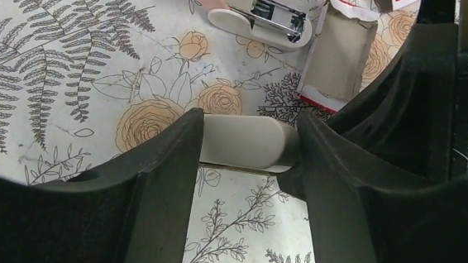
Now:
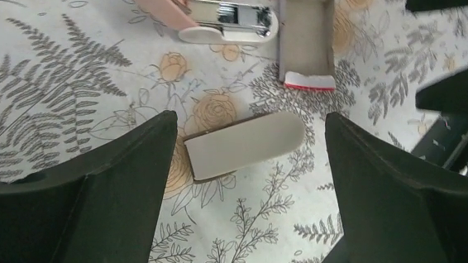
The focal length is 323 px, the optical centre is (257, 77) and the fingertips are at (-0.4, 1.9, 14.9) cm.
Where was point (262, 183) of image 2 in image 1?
[246, 192]
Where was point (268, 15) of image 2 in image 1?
[303, 22]
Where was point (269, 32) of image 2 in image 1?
[300, 40]
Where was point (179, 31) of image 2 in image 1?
[209, 11]
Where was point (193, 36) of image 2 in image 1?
[222, 21]
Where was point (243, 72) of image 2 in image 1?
[262, 72]
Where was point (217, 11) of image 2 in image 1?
[252, 2]
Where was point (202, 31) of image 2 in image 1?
[232, 17]
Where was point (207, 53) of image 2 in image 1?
[231, 43]
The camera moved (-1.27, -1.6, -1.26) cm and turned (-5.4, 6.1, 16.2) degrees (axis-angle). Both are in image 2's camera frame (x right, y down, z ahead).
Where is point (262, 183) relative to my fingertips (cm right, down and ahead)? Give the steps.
Same point in image 1: (246, 192)
Lens distortion: small
Corrected for the turn = (246, 192) rotated by (5.4, -6.1, -16.2) degrees = (240, 163)
Shift in x = 240 - 262 = -22 px
Pixels from centre = 240 - 257 = -17 px
Depth = (focal length · move right - pixels from centre · move ahead) / shift = (323 · (-1.27) - (-17) · (-1.26)) / (-22) = (-410.21 - 21.42) / (-22) = -431.63 / (-22) = 19.6 cm
Right of the camera = (x - centre x) · depth / focal length = (262 - 257) · 19.6 / 323 = 0.3 cm
Down from the camera = (y - centre y) · depth / focal length = (183 - 77) · 19.6 / 323 = 6.4 cm
Offset = (right, down, depth) - fingertips = (0.3, 6.4, 19.6) - (-0.4, 1.9, 14.9) = (0.7, 4.5, 4.7) cm
Would closing now pinch that exact spot? no
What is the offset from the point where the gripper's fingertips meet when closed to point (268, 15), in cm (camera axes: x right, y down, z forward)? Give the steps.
Same point in image 1: (303, 22)
Lens distortion: small
Corrected for the turn = (303, 22) rotated by (5.4, -6.1, -16.2) degrees = (248, -15)
Shift in y = -15 - 15 = -30 px
Pixels from centre = -15 - 77 = -92 px
Depth = (focal length · move down - pixels from centre · move ahead) / shift = (323 · (-1.6) - (-92) · (-1.26)) / (-30) = (-516.8 - 115.92) / (-30) = -632.72 / (-30) = 21.1 cm
Right of the camera = (x - centre x) · depth / focal length = (268 - 257) · 21.1 / 323 = 0.7 cm
Down from the camera = (y - centre y) · depth / focal length = (15 - 77) · 21.1 / 323 = -4.1 cm
Offset = (right, down, depth) - fingertips = (0.7, -4.1, 21.1) - (-0.4, 1.9, 14.9) = (1.1, -6.0, 6.2) cm
Would closing now pinch that exact spot? no
